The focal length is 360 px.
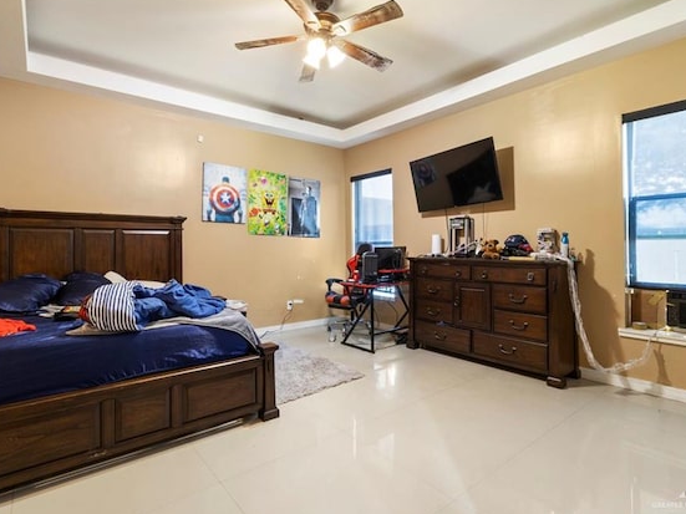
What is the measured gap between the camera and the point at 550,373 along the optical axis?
10.1 feet

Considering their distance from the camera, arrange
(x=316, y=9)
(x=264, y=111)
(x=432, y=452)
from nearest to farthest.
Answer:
1. (x=432, y=452)
2. (x=316, y=9)
3. (x=264, y=111)

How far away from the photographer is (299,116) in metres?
4.86

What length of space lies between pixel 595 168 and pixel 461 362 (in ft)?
7.09

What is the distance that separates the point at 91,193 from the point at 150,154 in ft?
2.45

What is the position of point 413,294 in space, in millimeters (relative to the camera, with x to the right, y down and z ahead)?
(808, 431, 4163)

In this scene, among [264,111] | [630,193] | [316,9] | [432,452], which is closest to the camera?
[432,452]

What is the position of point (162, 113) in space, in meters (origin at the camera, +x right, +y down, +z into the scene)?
(-2.08, -1.65, 3.98)

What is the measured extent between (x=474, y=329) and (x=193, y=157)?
3.72 metres

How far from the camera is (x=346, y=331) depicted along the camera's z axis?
452 cm

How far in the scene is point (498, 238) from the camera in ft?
12.8

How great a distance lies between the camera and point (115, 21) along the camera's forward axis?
8.83ft

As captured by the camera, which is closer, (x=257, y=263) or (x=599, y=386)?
(x=599, y=386)

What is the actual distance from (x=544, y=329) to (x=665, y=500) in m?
1.49

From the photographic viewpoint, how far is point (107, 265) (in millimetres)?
3547

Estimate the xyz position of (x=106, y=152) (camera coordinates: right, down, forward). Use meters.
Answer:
(-2.51, -1.11, 3.63)

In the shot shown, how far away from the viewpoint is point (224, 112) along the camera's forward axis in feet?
13.7

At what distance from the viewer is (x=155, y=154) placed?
395cm

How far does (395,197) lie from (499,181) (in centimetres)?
150

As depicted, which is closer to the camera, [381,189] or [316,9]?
[316,9]

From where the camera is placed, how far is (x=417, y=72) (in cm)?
367

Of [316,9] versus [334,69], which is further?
[334,69]

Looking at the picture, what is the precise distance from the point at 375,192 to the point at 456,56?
7.52ft
